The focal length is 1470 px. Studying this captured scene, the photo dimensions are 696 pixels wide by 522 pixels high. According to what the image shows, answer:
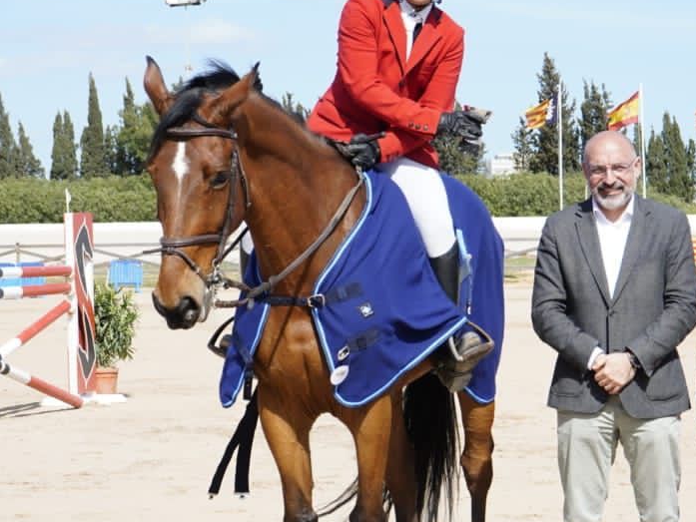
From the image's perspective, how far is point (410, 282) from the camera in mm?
5963

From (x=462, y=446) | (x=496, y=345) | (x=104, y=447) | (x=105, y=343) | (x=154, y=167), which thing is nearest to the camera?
(x=154, y=167)

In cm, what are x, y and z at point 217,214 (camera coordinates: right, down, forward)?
(-48, -17, 545)

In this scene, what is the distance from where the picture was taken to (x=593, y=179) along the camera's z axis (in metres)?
5.84

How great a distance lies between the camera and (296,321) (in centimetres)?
579

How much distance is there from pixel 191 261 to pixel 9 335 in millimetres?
19444

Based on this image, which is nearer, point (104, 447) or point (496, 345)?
point (496, 345)

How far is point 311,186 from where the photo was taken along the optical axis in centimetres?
586

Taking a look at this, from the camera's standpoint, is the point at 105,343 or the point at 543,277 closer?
the point at 543,277

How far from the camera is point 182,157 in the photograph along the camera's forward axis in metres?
5.39

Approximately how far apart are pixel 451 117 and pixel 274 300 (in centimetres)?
117

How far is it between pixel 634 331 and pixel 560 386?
0.37 metres

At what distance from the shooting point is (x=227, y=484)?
33.5 ft

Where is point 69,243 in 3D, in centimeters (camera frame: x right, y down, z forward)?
(-274, -17, 1469)

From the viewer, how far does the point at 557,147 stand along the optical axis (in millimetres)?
63666

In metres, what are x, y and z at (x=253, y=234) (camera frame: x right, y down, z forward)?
(-0.37, -0.10, 5.77)

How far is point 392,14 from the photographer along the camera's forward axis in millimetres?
6399

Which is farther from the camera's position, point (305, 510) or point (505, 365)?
point (505, 365)

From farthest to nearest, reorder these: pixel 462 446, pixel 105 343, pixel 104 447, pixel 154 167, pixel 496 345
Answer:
pixel 105 343 > pixel 104 447 > pixel 462 446 > pixel 496 345 > pixel 154 167

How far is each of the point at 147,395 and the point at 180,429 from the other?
2849 millimetres

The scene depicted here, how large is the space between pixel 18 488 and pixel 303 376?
5.16 m

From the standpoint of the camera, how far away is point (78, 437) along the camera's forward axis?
1284 cm

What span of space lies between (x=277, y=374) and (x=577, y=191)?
54804 mm
